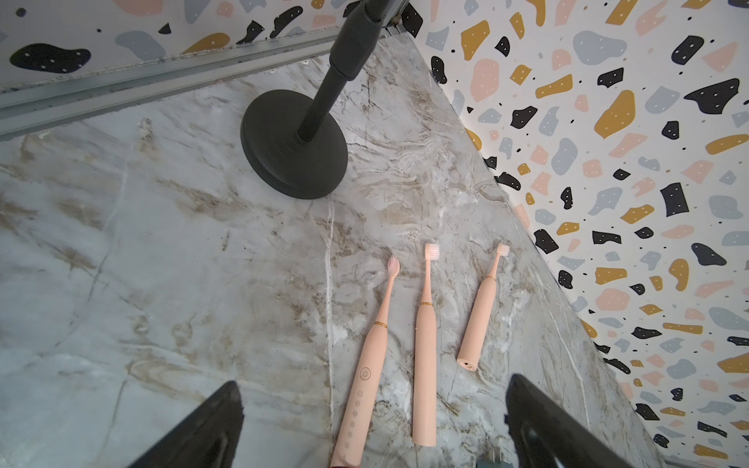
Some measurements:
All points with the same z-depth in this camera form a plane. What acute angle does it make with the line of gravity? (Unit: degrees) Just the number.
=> 51
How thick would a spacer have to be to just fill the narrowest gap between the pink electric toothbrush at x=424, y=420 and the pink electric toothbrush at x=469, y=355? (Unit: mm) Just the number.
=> 53
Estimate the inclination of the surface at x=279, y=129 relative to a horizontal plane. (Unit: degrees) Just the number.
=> 8
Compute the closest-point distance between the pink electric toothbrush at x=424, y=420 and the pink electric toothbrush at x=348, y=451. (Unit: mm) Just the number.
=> 38
